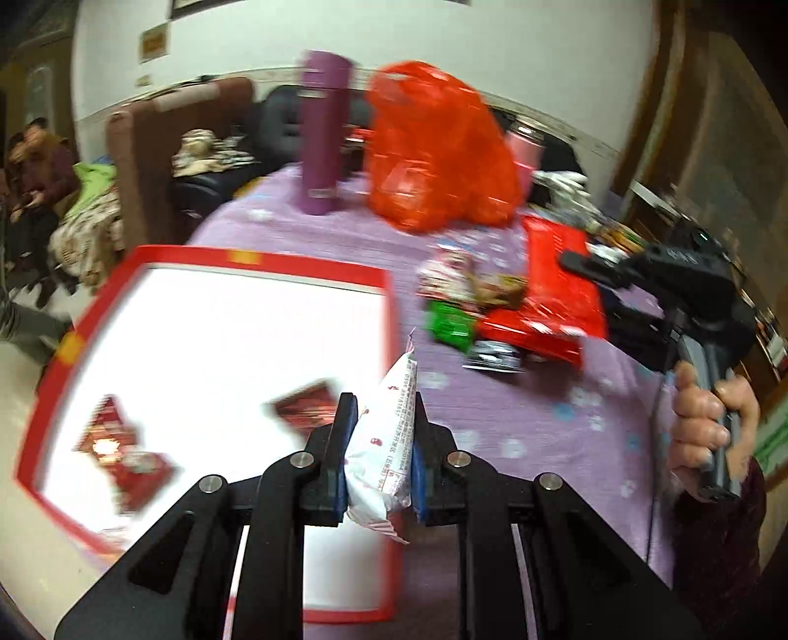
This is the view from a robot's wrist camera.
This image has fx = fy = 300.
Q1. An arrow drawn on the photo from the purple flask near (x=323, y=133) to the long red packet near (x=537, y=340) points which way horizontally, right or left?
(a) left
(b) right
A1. b

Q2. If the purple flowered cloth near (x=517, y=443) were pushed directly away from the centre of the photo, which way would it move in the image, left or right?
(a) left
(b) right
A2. b

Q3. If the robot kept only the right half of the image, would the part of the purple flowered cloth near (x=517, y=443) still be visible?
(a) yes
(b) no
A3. a

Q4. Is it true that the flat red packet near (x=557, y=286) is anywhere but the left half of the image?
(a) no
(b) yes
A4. b

